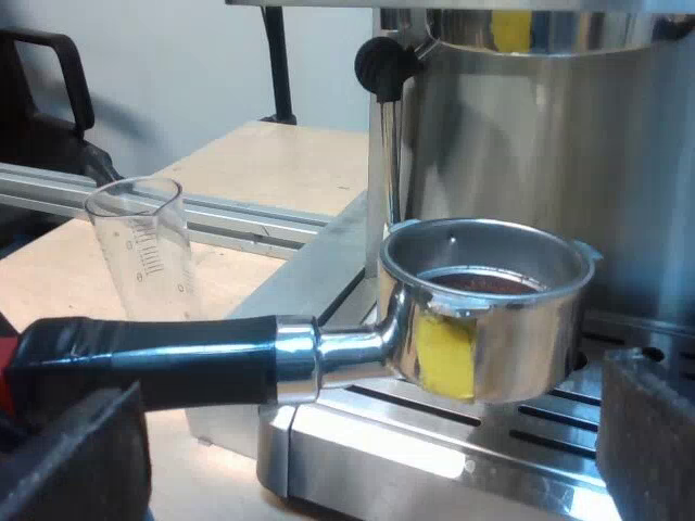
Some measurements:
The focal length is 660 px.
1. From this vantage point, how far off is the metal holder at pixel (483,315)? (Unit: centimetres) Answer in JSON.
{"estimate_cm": 16.2}
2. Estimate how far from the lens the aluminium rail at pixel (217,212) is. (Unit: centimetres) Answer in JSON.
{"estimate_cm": 55.0}
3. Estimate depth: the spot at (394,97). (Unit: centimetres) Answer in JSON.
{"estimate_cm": 32.6}
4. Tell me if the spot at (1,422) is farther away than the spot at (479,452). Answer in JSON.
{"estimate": false}
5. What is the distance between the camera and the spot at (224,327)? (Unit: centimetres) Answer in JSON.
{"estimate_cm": 19.1}
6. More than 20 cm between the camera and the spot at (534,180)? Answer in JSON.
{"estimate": true}
